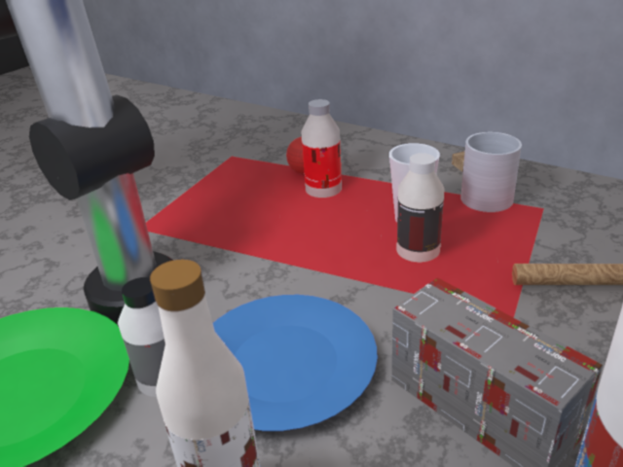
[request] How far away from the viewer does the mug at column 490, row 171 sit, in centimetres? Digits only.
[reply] 80
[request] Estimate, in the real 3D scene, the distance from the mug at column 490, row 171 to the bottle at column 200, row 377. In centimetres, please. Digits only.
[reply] 55
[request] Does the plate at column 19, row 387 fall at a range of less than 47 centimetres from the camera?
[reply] nope
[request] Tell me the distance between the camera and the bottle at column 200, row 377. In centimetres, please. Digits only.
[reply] 38
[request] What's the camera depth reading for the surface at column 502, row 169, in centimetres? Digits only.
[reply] 80
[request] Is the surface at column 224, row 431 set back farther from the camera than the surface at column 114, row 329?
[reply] nope
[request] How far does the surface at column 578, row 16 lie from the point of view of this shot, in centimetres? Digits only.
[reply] 93
